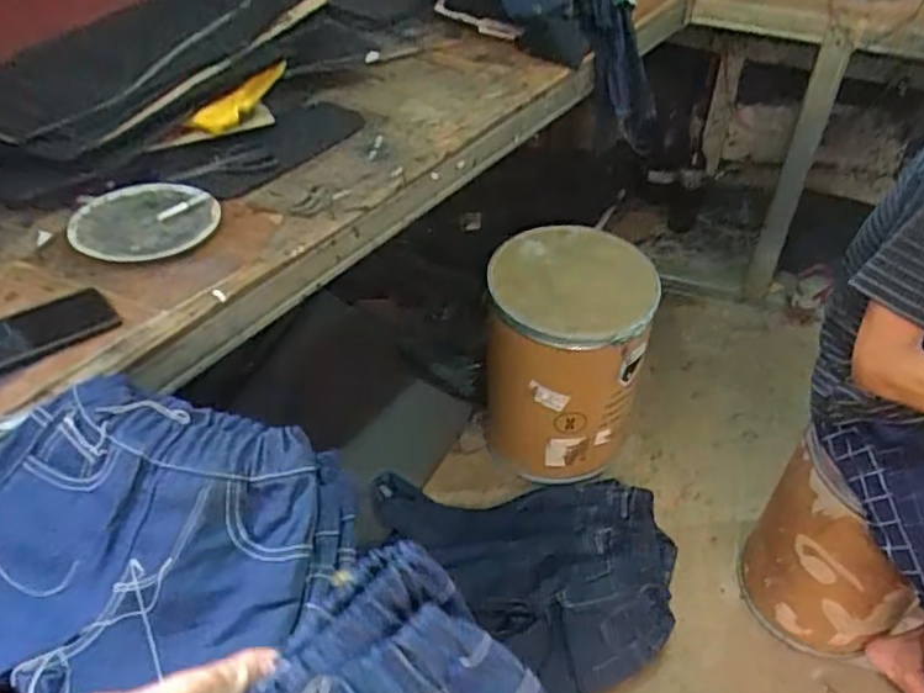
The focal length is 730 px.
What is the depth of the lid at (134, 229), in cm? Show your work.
Endpoints: (66, 240), (221, 209)
True size: about 20.1 cm
Size in the image = sqrt((221 - 66)^2 + (240 - 209)^2) = 158 px
Distance = focal length * true size / size in the image = 730 * 20.1 / 158 = 92.9 cm
